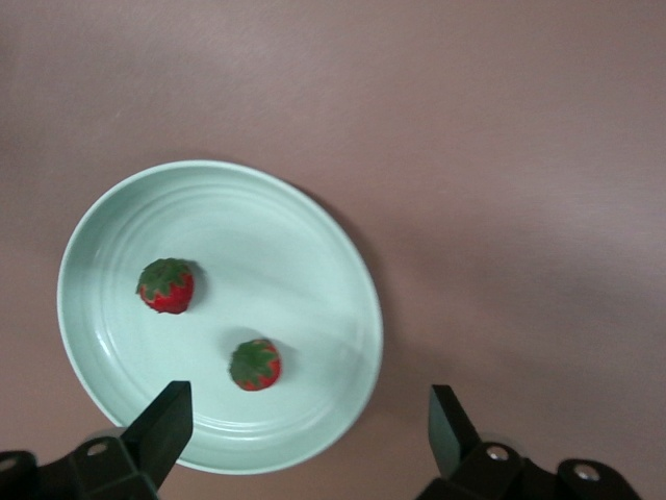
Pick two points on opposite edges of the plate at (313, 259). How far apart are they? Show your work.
Actual size ≈ 19.9 cm
Edge pixels: (77, 227), (366, 405)
Size in the image = √((366 − 77)² + (405 − 227)²) = 339 px
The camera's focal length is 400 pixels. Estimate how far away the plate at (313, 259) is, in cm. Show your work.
Depth = focal length × actual size / size in the image = 400 × 19.9 / 339 = 23.5 cm
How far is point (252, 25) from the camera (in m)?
0.221
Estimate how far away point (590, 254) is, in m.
0.232
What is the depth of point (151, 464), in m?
0.118
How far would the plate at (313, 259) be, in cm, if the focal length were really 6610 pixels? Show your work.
Depth = focal length × actual size / size in the image = 6610 × 19.9 / 339 = 388.0 cm
